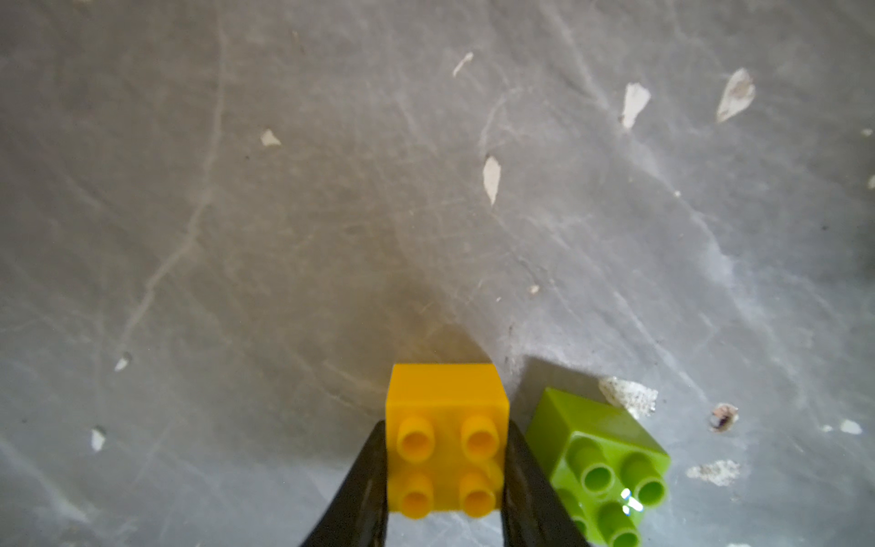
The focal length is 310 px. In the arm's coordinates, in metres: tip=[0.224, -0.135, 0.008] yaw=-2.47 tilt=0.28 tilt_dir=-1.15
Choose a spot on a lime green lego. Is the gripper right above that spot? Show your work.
Lime green lego: at (603, 462)
Where the gripper would land: (440, 438)
Error right in the picture: about 0.041 m
Error up in the picture: about 0.006 m (measured parallel to the ground, though from here the point appears below the landing spot)
Picture right, in the arm's axes = (cos(yaw), sin(yaw)) = (cos(-2.47), sin(-2.47)) = (-0.783, -0.622)
Picture up, in the arm's axes = (-sin(yaw), cos(yaw)) = (0.622, -0.783)
Move = error right * picture right + error up * picture up = 0.041 * (-0.783, -0.622) + 0.006 * (0.622, -0.783) = (-0.028, -0.030) m
New position = tip + move = (0.224, -0.135) + (-0.028, -0.030) = (0.196, -0.165) m
Length of the move = sqrt((-0.028)^2 + (-0.030)^2) = 0.041 m
Lined up (within 0.02 m)? 0.041 >= 0.02, so no
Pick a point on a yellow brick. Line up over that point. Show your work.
Yellow brick: at (448, 407)
Where the gripper would land: (440, 438)
Error right in the picture: about 0.001 m
Error up in the picture: about 0.019 m
Picture right, in the arm's axes = (cos(yaw), sin(yaw)) = (cos(-2.47), sin(-2.47)) = (-0.783, -0.622)
Picture up, in the arm's axes = (-sin(yaw), cos(yaw)) = (0.622, -0.783)
Move = error right * picture right + error up * picture up = 0.001 * (-0.783, -0.622) + 0.019 * (0.622, -0.783) = (0.011, -0.015) m
New position = tip + move = (0.224, -0.135) + (0.011, -0.015) = (0.235, -0.150) m
Length of the move = sqrt(0.011^2 + (-0.015)^2) = 0.019 m
Lined up before the move (within 0.02 m)? 0.019 < 0.02, so yes
